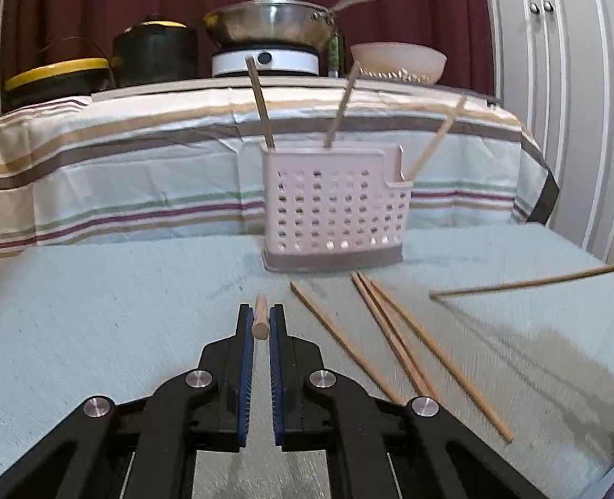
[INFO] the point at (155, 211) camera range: 54.4 centimeters.
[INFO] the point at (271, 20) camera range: 53.9 centimeters.
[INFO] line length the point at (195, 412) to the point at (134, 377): 19.8 centimeters.
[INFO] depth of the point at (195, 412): 6.7 centimeters.
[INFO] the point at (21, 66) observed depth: 64.7 centimeters.
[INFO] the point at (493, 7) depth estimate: 85.6 centimeters.
